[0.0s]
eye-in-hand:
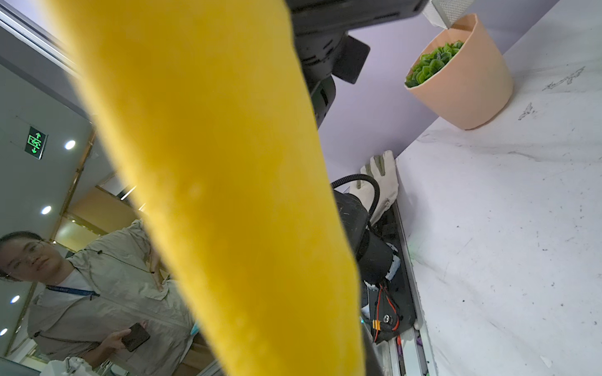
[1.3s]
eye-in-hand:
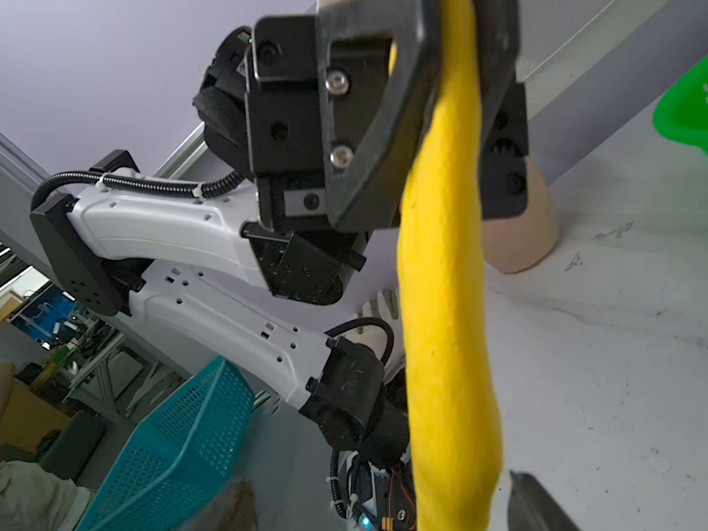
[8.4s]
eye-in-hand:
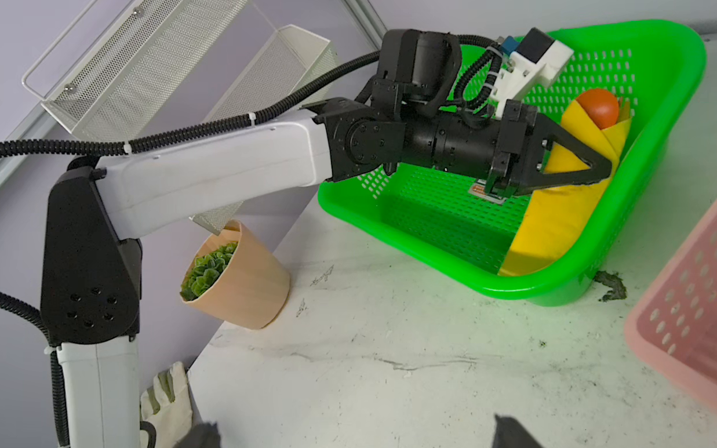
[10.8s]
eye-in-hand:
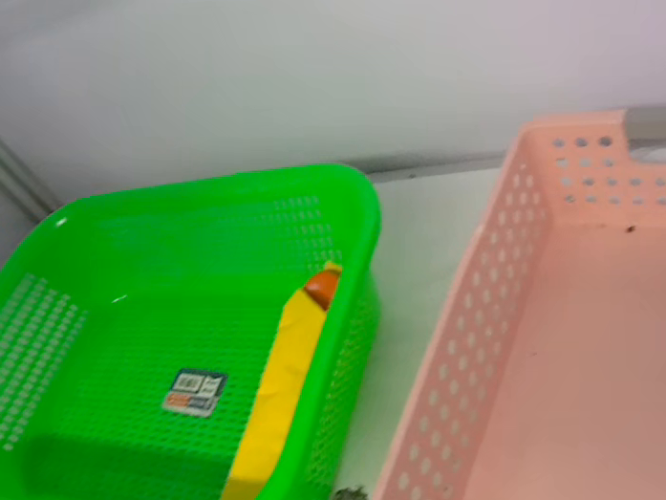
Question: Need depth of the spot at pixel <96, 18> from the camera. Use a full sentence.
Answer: Seen from the camera, the spot at pixel <96, 18> lies at a depth of 23.5 inches.

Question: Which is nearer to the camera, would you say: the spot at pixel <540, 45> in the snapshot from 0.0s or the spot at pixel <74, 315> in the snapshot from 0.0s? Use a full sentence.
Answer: From the camera's viewpoint, the closer of the spot at pixel <540, 45> in the snapshot from 0.0s and the spot at pixel <74, 315> in the snapshot from 0.0s is the spot at pixel <540, 45> in the snapshot from 0.0s.

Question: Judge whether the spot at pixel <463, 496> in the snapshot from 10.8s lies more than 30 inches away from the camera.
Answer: no

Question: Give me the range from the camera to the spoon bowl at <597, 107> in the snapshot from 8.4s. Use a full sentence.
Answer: Seen from the camera, the spoon bowl at <597, 107> in the snapshot from 8.4s lies at a depth of 14.4 inches.

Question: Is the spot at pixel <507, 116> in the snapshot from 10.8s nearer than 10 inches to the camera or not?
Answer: no

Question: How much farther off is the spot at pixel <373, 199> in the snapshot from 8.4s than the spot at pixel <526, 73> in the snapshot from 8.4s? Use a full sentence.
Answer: Relative to the camera, the spot at pixel <373, 199> in the snapshot from 8.4s is deeper than the spot at pixel <526, 73> in the snapshot from 8.4s by 8.2 inches.

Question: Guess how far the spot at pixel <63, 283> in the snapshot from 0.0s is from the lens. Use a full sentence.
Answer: The estimated depth of the spot at pixel <63, 283> in the snapshot from 0.0s from the camera is 52.5 inches.

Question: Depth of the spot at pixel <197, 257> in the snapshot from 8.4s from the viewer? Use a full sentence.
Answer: The camera sees the spot at pixel <197, 257> in the snapshot from 8.4s at a depth of 23.9 inches.

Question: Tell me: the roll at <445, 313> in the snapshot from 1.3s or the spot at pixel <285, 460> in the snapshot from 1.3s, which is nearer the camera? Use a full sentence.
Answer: Of the roll at <445, 313> in the snapshot from 1.3s and the spot at pixel <285, 460> in the snapshot from 1.3s, the one in front from the camera's view is the roll at <445, 313> in the snapshot from 1.3s.

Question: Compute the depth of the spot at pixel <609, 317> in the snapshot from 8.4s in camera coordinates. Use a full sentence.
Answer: In camera coordinates, the spot at pixel <609, 317> in the snapshot from 8.4s has a depth of 12.8 inches.

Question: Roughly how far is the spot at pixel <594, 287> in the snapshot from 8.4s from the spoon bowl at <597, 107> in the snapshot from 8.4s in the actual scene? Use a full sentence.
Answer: The straight-line distance between the spot at pixel <594, 287> in the snapshot from 8.4s and the spoon bowl at <597, 107> in the snapshot from 8.4s is 6.1 inches.

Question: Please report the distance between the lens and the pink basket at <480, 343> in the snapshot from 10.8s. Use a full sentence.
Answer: From the look of it, the pink basket at <480, 343> in the snapshot from 10.8s is 15.0 inches from the camera.

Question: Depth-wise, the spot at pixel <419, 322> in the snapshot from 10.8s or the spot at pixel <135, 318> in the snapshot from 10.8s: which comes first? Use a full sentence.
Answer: Weighing the spot at pixel <419, 322> in the snapshot from 10.8s against the spot at pixel <135, 318> in the snapshot from 10.8s for camera distance, the nearer is the spot at pixel <419, 322> in the snapshot from 10.8s.

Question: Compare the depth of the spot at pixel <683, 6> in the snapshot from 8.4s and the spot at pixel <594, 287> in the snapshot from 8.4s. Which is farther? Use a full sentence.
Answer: Out of the spot at pixel <683, 6> in the snapshot from 8.4s and the spot at pixel <594, 287> in the snapshot from 8.4s, the one further from the camera is the spot at pixel <683, 6> in the snapshot from 8.4s.

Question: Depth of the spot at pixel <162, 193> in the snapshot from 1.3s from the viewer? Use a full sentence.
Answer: The estimated depth of the spot at pixel <162, 193> in the snapshot from 1.3s from the camera is 13.9 inches.

